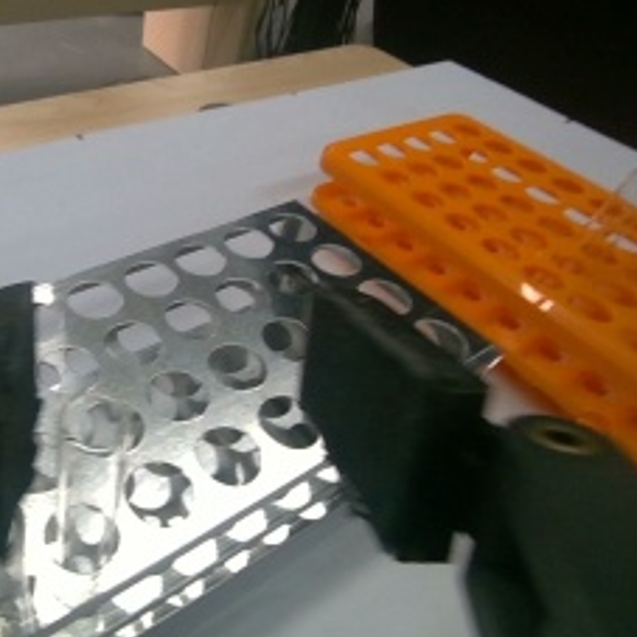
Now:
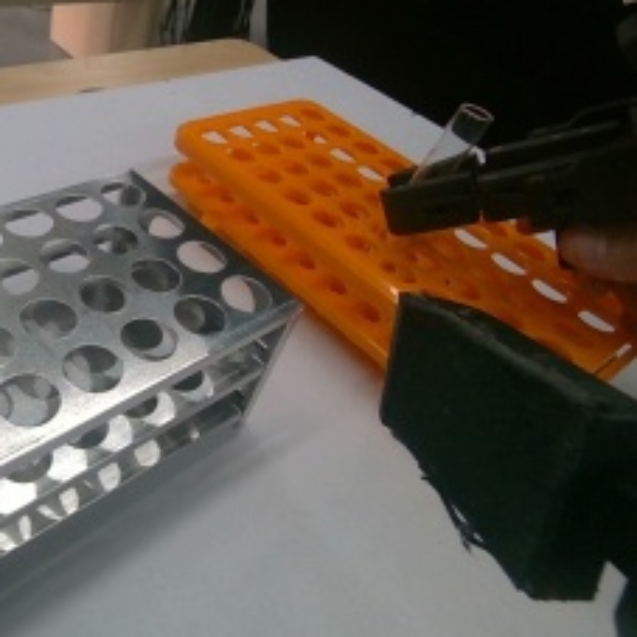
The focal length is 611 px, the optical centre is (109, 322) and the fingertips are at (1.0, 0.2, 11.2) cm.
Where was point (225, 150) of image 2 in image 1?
[377, 171]
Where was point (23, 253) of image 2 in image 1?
[202, 294]
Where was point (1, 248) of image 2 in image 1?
[178, 288]
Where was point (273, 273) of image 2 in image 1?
[450, 311]
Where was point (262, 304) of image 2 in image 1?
[457, 351]
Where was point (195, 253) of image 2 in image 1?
[376, 294]
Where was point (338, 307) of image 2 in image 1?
[512, 344]
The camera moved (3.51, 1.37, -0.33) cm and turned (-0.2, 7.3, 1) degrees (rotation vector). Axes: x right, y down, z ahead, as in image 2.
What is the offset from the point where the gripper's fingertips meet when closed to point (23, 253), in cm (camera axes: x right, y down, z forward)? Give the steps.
Match in image 1: (202, 294)
Lens distortion: small
Corrected for the turn = (202, 294) rotated by (0.2, -7.3, -1) degrees = (123, 291)
Parallax in x = 123 - 23 = 100 px
Pixels from centre = 123 - 109 = 14 px
Depth = (focal length * move right - pixels from centre * move ahead) / parallax = (611 * 3.51 - 14 * (-0.33)) / 100 = (2144.61 - (-4.62)) / 100 = 2149.23 / 100 = 21.5 cm
Right of the camera = (x - centre x) * depth / focal length = (23 - 109) * 21.5 / 611 = -3.0 cm
Down from the camera = (y - centre y) * depth / focal length = (253 - 322) * 21.5 / 611 = -2.4 cm
From the fingertips = (right, down, depth) - fingertips = (-3.0, -2.4, 21.5) - (1.0, 0.2, 11.2) = (-4.0, -2.6, 10.3) cm
If I closed now, would that point be between the fingertips? no
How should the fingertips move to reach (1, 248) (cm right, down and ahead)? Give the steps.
Match in image 1: (178, 288)
Lens distortion: small
Corrected for the turn = (178, 288) rotated by (0.2, -7.3, -1) degrees = (99, 286)
Parallax in x = 99 - 1 = 98 px
Pixels from centre = 99 - 109 = -10 px
Depth = (focal length * move right - pixels from centre * move ahead) / parallax = (611 * 3.51 - (-10) * (-0.33)) / 98 = (2144.61 - 3.3) / 98 = 2141.31 / 98 = 21.9 cm
Right of the camera = (x - centre x) * depth / focal length = (1 - 109) * 21.9 / 611 = -3.9 cm
Down from the camera = (y - centre y) * depth / focal length = (248 - 322) * 21.9 / 611 = -2.7 cm
From the fingertips = (right, down, depth) - fingertips = (-3.9, -2.7, 21.9) - (1.0, 0.2, 11.2) = (-4.9, -2.9, 10.7) cm
If I closed now, would that point be between the fingertips? no
